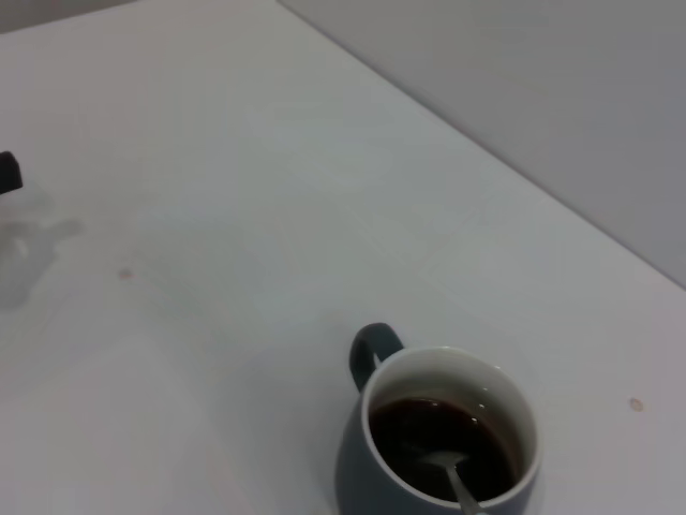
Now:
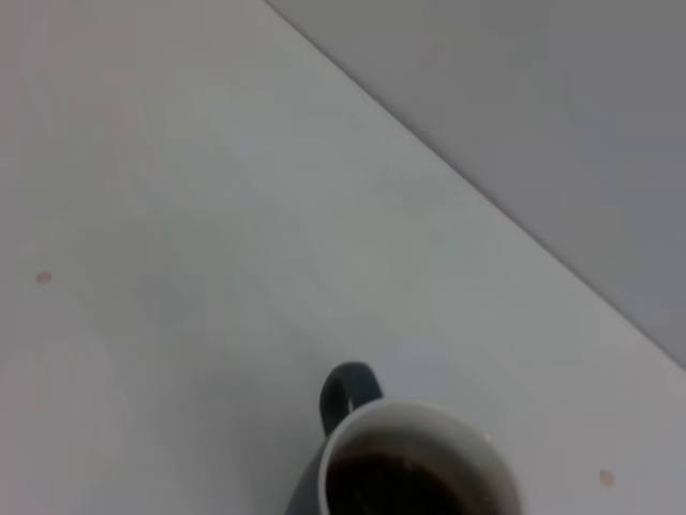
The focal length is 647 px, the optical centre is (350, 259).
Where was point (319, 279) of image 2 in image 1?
[350, 261]
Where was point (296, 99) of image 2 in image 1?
[312, 100]
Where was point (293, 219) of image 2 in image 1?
[321, 210]
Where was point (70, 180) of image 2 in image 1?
[122, 196]
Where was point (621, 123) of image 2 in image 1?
[608, 93]
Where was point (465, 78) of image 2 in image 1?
[465, 65]
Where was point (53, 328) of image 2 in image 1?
[127, 325]
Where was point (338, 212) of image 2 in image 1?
[360, 200]
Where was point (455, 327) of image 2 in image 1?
[475, 292]
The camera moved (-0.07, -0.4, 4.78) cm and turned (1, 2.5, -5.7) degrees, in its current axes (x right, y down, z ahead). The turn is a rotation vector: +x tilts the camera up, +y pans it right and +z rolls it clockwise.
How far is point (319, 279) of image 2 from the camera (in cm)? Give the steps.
In image 1: (350, 261)
Lens distortion: small
With the camera's turn undone = (350, 261) rotated by (-1, -2.5, 5.7) degrees = (321, 271)
Shift in y = 271 - 279 = -8 px, too small to triangulate
Depth ≈ 40.8 cm
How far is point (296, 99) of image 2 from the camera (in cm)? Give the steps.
In image 1: (312, 100)
Lens distortion: small
With the camera's turn undone = (312, 100) rotated by (-1, -2.5, 5.7) degrees = (299, 107)
Shift in y = 107 - 99 = 8 px, too small to triangulate
Depth ≈ 53.9 cm
